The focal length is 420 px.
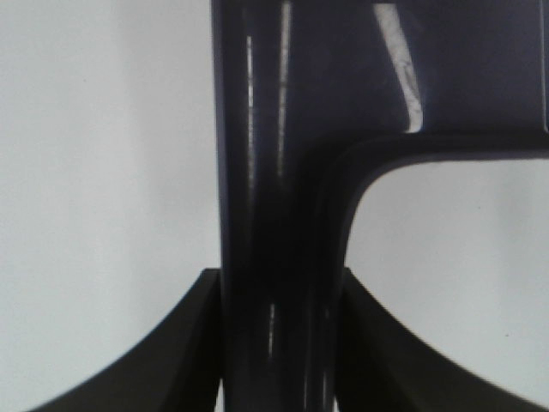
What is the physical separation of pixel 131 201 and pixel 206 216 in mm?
39

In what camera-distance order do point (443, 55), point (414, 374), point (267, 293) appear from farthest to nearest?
1. point (443, 55)
2. point (267, 293)
3. point (414, 374)

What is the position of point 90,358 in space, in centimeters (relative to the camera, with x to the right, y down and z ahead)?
(-10.2, 9.6, 24.0)

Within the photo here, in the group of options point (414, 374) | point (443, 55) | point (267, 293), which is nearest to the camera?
point (414, 374)

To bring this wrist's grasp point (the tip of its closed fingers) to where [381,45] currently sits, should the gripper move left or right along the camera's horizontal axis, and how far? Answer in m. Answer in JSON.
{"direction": "right", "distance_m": 0.043}

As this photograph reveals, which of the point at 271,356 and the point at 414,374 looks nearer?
the point at 414,374

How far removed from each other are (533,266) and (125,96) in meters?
0.22

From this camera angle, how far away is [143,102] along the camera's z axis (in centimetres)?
20.4

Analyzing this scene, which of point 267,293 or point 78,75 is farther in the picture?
point 78,75

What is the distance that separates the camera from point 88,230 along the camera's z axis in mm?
221

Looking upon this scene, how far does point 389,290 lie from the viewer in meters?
0.23

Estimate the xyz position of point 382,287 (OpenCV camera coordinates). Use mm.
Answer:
(58, 53, 225)

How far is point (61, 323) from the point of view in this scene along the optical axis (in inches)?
9.27

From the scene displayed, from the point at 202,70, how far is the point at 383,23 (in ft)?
0.27

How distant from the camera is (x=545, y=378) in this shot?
23.3cm

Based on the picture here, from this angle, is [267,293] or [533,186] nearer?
[267,293]

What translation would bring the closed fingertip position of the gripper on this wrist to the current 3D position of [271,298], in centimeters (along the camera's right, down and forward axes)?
(0.0, 0.4, 1.4)

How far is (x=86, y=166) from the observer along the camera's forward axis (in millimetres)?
213

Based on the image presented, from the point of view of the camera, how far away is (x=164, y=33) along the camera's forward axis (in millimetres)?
196

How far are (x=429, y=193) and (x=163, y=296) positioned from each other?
0.15 m

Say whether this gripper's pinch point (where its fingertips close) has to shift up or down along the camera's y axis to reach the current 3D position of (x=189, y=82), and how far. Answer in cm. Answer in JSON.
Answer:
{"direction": "up", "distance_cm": 8.1}

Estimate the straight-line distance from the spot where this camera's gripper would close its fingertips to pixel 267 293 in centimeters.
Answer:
1.5

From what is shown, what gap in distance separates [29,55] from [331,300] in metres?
0.18

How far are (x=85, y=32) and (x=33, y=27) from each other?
2.4 cm

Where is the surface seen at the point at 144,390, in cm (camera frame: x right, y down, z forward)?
(-1.9, 3.1, 6.5)

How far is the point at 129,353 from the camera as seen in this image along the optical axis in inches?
3.07

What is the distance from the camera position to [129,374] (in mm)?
70
